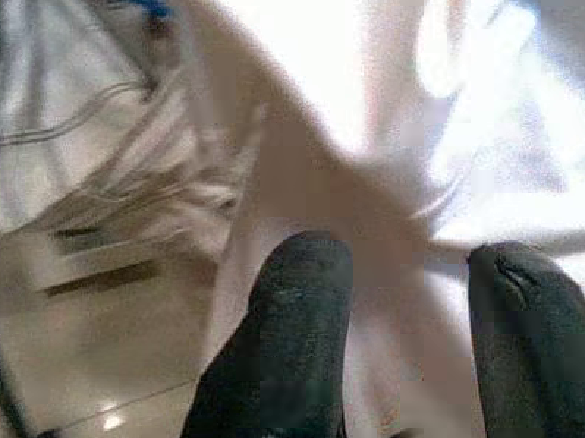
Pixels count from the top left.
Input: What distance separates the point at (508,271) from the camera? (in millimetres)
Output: 79 mm.
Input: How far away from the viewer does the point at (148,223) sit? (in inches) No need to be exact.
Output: 21 in.
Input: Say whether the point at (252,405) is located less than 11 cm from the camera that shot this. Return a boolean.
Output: True
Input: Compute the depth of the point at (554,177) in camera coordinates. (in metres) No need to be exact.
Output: 0.15 m.
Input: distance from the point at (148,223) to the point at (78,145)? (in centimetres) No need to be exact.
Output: 10 cm.
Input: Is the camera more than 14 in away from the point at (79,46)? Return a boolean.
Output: True
